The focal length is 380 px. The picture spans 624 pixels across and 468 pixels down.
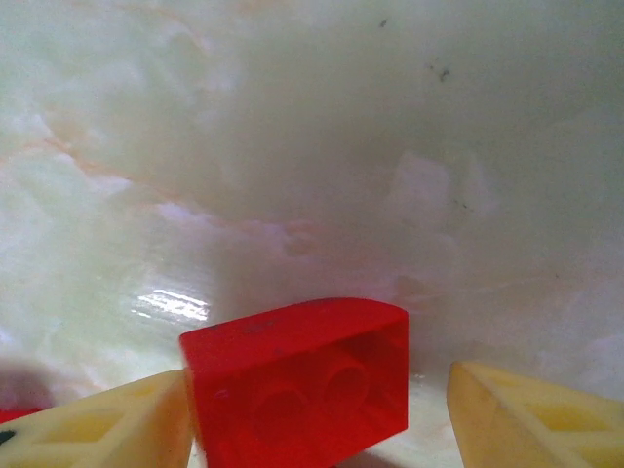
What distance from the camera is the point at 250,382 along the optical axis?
0.073 m

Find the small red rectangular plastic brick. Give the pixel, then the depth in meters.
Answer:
[297,375], 0.077 meters

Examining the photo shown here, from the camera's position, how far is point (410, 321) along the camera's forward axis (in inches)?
3.72

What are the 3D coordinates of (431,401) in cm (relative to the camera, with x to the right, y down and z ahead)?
(3.1, 4.4, 9.9)

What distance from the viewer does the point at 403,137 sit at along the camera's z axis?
0.084 metres

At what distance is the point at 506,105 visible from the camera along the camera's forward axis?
0.080 meters

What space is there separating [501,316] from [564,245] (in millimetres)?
21

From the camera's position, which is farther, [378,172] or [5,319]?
[5,319]

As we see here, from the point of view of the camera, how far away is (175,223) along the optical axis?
98 mm

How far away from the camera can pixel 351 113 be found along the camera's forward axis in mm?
85

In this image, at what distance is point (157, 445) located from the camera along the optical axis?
72 millimetres

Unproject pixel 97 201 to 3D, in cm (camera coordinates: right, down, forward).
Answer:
(-5.8, -0.9, 10.0)

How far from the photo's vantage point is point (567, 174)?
81 millimetres

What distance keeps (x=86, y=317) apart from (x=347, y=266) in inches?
3.08

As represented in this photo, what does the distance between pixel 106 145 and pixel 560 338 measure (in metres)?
0.121

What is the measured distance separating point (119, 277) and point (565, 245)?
113 mm
